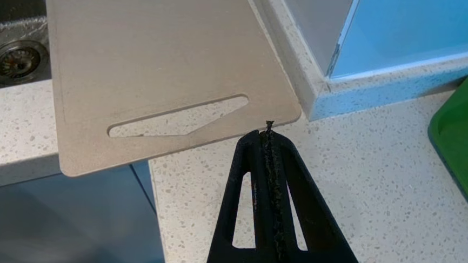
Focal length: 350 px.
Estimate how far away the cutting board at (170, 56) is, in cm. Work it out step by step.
Physical size ≈ 26.5 cm
Opposite edges: (51, 68), (270, 47)
Size in the image = sqrt((270 - 51)^2 + (68 - 47)^2) = 220 px
Depth = focal length * physical size / size in the image = 350 * 26.5 / 220 = 42.2 cm
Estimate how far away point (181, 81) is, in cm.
40.7
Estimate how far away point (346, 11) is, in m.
0.287
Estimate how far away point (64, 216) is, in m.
0.513
